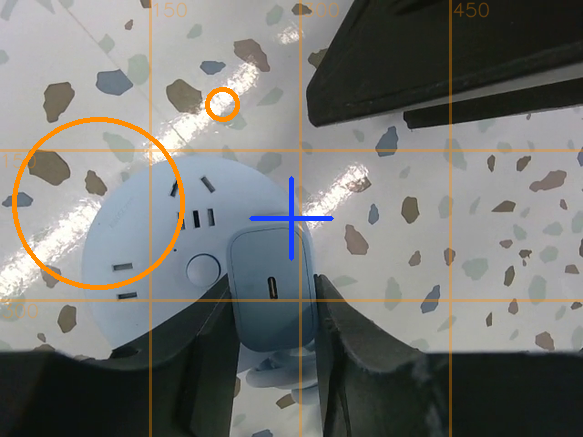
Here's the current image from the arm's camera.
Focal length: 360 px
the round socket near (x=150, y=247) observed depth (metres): 0.150
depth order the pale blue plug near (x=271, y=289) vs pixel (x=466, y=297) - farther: pixel (x=466, y=297)
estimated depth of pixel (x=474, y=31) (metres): 0.074
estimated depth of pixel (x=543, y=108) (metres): 0.149
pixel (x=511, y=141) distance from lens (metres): 0.226
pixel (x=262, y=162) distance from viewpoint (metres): 0.188
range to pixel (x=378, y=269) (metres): 0.213
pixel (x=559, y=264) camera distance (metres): 0.249
